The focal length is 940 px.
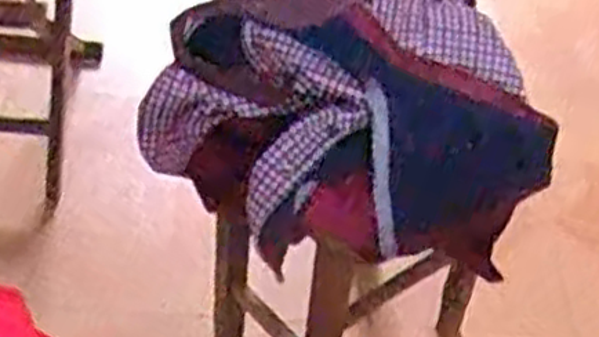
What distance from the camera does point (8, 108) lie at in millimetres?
1729

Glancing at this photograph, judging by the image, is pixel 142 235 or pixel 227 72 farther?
pixel 142 235

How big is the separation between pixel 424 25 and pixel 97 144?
3.341ft

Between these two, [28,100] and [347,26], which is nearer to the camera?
[347,26]

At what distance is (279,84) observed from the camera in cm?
106.4

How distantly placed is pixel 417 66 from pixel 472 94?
0.070 metres

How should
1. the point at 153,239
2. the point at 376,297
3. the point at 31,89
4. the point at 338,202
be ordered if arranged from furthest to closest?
the point at 153,239
the point at 31,89
the point at 376,297
the point at 338,202

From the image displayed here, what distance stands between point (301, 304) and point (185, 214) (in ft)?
2.117

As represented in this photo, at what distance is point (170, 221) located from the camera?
6.126 feet

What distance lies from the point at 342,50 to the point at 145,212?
899mm

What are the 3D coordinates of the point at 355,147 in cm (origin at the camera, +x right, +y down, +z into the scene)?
(6.2, -2.4, 104.0)

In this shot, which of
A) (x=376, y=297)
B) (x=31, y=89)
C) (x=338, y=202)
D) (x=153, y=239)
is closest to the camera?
(x=338, y=202)

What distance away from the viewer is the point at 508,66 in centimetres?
109.4

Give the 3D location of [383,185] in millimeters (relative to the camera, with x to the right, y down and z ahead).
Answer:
(94, 19, 1054)

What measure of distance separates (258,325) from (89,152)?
0.746 meters

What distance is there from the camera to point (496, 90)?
106.4 cm

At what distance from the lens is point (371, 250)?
3.458ft

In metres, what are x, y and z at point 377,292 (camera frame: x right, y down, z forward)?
(0.105, 0.167, 1.265)

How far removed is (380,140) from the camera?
3.407 feet

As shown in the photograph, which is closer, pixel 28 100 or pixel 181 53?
pixel 181 53

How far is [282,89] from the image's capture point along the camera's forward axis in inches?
41.85

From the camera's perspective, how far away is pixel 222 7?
3.538ft

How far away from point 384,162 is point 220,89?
20.5 cm
